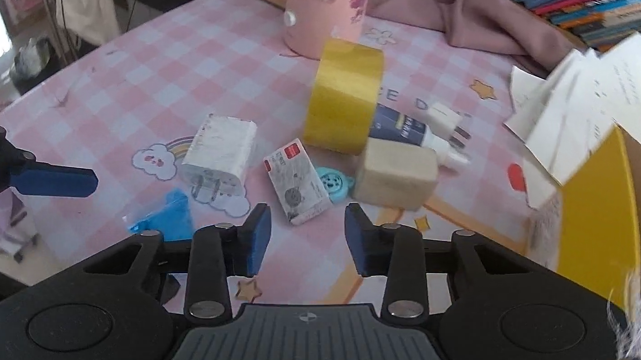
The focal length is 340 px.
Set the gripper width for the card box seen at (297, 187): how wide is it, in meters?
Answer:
Close to 0.031 meters.
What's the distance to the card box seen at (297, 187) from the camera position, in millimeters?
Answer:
Roughly 220 millimeters from the viewpoint.
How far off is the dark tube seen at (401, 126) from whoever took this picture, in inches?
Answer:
I'd say 9.8 inches.
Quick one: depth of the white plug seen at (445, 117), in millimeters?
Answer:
I'd estimate 271 millimeters.
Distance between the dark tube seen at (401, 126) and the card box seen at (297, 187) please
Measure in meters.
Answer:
I get 0.091 meters.
